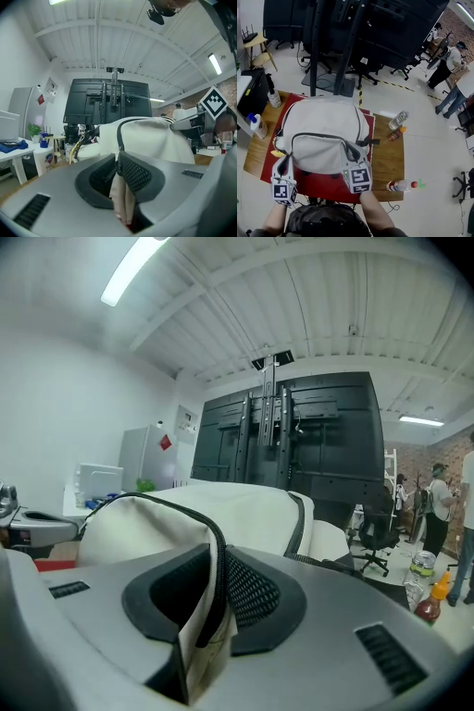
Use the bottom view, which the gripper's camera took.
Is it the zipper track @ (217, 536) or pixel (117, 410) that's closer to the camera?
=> The zipper track @ (217, 536)
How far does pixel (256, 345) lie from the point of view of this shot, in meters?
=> 1.665 meters
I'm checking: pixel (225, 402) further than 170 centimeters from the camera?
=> No
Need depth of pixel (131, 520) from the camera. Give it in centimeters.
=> 13.6 centimeters
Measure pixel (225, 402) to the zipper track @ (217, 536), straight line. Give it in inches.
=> 43.9 inches
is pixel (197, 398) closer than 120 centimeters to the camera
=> No
